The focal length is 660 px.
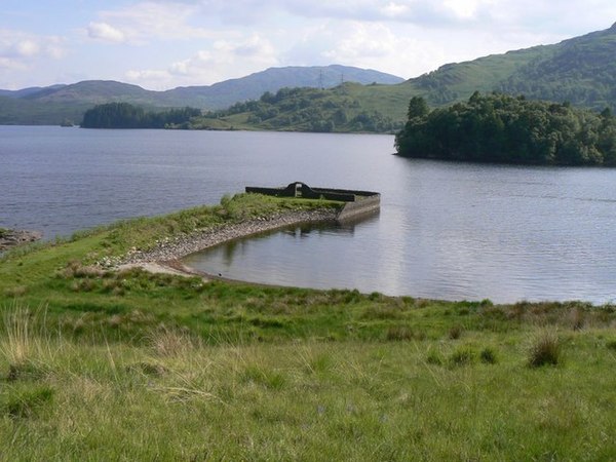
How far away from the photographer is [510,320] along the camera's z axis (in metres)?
23.8

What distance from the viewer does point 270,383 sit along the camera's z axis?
9.62m

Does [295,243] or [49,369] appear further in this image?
[295,243]

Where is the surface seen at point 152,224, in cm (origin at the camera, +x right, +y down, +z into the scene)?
(-1252, -54, 5272)

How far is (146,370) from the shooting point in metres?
10.4

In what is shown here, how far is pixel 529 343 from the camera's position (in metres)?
14.1

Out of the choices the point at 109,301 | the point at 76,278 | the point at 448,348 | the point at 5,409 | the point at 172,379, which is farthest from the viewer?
the point at 76,278

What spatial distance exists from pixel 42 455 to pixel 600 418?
242 inches

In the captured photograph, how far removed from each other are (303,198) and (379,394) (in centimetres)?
6821

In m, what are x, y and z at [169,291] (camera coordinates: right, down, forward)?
(-6.75, 2.93, 32.00)

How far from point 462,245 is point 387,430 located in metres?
50.8

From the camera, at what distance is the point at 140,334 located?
72.3 feet

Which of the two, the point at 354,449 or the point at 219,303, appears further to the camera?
the point at 219,303

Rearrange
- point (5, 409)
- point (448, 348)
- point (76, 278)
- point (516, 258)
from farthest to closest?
1. point (516, 258)
2. point (76, 278)
3. point (448, 348)
4. point (5, 409)

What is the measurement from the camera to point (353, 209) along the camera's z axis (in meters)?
74.2

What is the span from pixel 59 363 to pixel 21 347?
0.98 m

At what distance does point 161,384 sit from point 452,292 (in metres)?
32.3

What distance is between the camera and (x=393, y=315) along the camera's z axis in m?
25.6

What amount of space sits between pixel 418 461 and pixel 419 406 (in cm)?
237

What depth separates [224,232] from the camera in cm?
5825

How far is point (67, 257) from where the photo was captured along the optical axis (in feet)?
129

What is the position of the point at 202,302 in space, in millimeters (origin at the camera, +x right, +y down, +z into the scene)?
(-4724, 3203, 29406)
